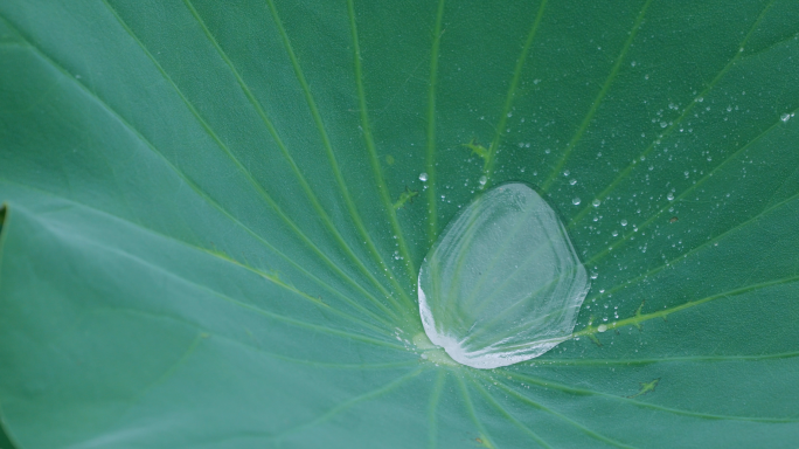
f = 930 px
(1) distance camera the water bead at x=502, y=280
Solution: It's roughly 28.9 cm from the lens.
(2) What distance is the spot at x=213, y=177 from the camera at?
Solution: 26.1 cm from the camera.
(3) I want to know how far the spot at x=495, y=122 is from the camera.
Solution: Estimated at 28.6 cm.
